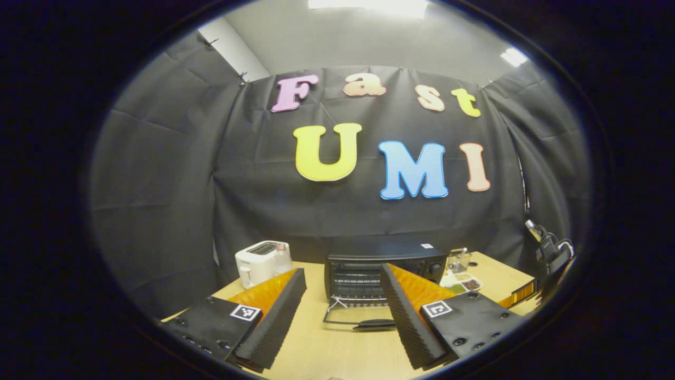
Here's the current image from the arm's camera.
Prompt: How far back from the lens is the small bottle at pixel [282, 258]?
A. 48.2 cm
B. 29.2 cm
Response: A

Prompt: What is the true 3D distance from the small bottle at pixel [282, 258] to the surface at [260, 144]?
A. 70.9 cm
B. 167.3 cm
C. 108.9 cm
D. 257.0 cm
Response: A

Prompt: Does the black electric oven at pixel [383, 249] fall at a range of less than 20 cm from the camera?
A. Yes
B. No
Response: B

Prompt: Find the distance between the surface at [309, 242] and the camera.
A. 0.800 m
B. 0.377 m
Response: A

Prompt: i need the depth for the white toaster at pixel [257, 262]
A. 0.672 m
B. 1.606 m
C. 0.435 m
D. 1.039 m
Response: C

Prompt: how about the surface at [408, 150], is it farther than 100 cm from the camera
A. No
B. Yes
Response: A

